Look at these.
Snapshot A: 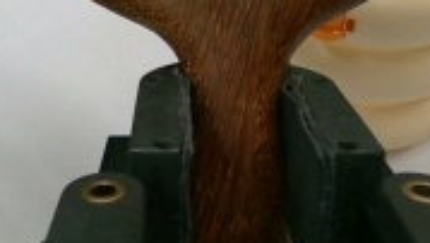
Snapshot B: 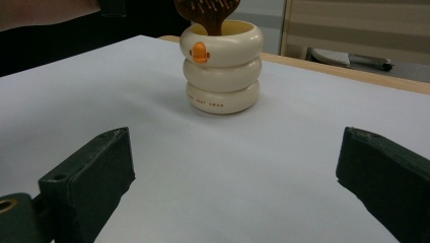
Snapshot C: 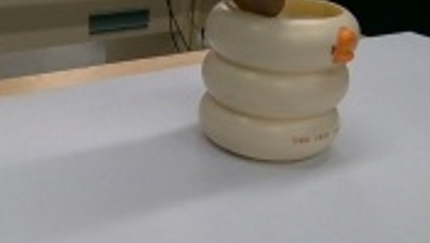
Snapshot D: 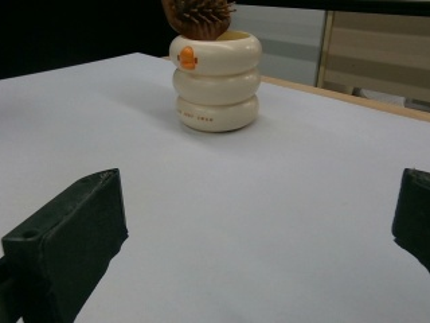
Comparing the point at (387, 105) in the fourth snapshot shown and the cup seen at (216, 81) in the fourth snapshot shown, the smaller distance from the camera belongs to the cup seen at (216, 81) in the fourth snapshot shown.
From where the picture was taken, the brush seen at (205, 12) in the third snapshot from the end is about 0.250m away.
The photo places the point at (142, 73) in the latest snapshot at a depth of 0.565m.
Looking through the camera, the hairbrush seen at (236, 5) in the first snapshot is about 0.079m away.
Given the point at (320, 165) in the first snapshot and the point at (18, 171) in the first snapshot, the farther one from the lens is the point at (18, 171) in the first snapshot.
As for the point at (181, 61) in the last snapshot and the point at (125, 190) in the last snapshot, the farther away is the point at (181, 61) in the last snapshot.
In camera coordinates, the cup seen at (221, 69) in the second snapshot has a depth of 0.253m.
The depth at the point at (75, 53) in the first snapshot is 0.353m.
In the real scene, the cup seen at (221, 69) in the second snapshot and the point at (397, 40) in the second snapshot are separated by 1.289m, point to point.
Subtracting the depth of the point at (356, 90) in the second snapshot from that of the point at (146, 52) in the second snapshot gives 0.184m.
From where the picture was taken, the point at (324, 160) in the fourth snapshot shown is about 0.284m away.
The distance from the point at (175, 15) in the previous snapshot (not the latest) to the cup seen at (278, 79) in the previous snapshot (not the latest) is 1.458m.
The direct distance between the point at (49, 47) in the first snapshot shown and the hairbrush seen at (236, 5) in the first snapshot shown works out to 0.307m.
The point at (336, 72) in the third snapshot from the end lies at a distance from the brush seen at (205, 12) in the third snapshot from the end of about 0.306m.
